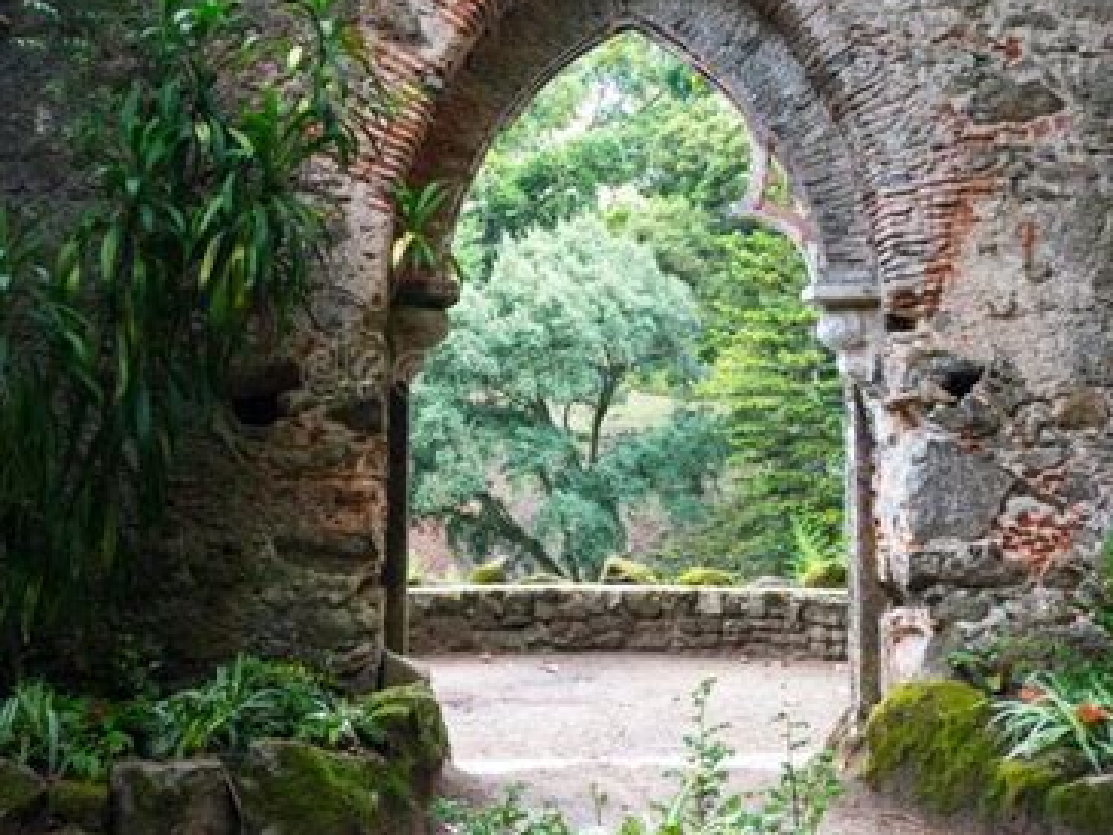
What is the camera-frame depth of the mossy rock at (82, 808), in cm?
357.2
